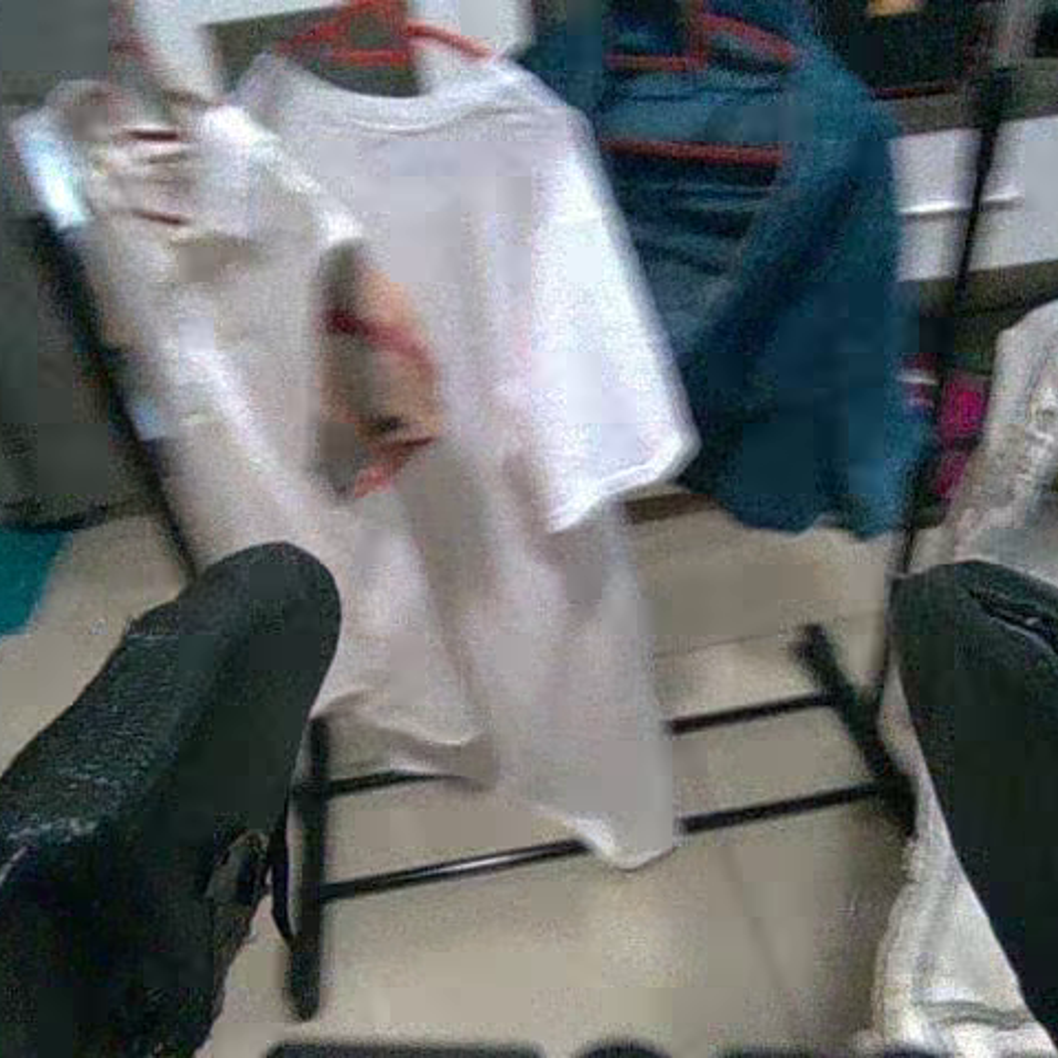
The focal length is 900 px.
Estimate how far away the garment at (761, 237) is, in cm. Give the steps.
Real span ≈ 35.3 cm
Endpoints: (697, 69), (875, 532)
Span in the image = √((875 − 697)² + (532 − 69)²) = 496 px
Depth = focal length × real span / span in the image = 900 × 35.3 / 496 = 64.1 cm
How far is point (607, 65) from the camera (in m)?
0.611
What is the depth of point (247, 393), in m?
0.628
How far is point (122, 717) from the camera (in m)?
0.066
